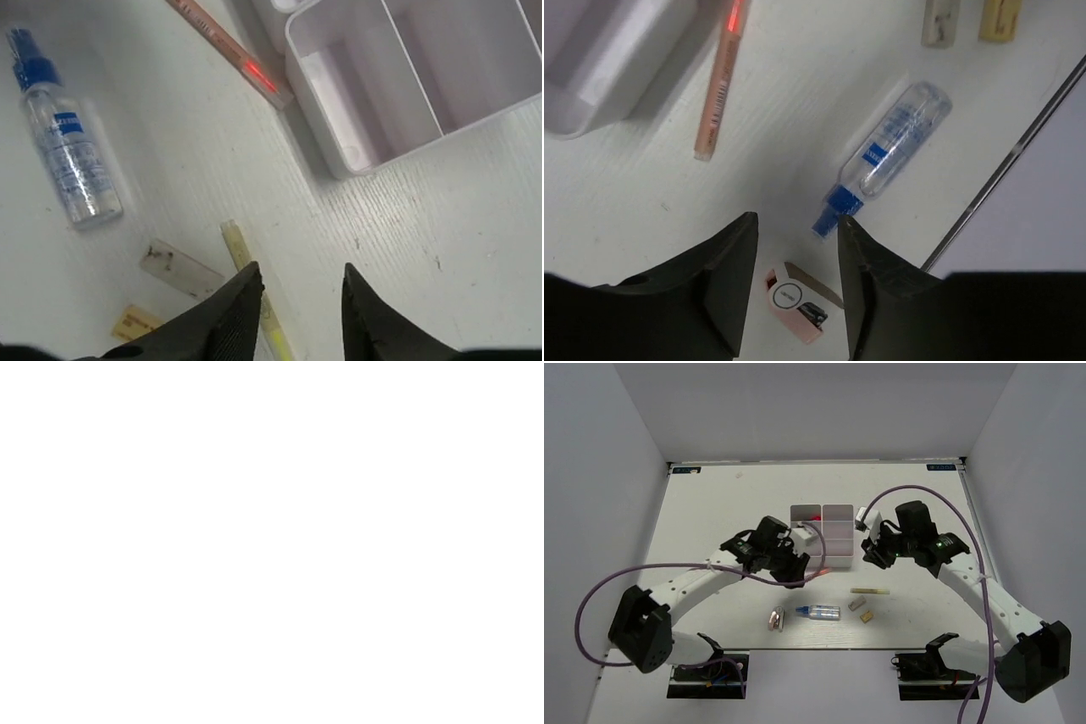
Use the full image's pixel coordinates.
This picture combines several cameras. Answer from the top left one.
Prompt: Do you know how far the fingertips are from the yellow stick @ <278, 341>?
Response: 17.1 centimeters

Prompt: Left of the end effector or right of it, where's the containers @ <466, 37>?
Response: right

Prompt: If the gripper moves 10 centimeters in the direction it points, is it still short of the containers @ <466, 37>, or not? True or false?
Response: true

